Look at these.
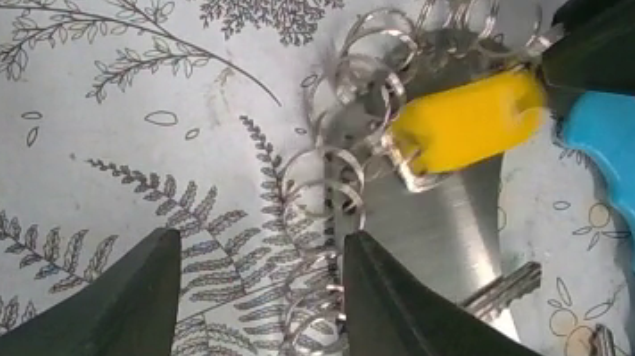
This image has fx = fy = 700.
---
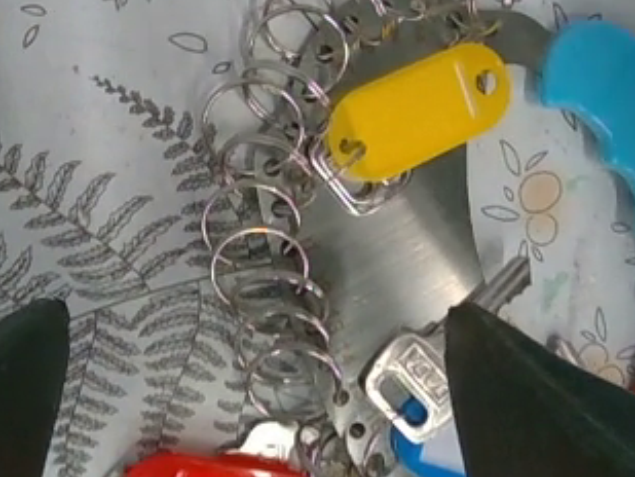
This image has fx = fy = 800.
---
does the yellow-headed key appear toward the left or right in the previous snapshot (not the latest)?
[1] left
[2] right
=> 2
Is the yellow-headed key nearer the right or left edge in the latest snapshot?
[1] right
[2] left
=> 1
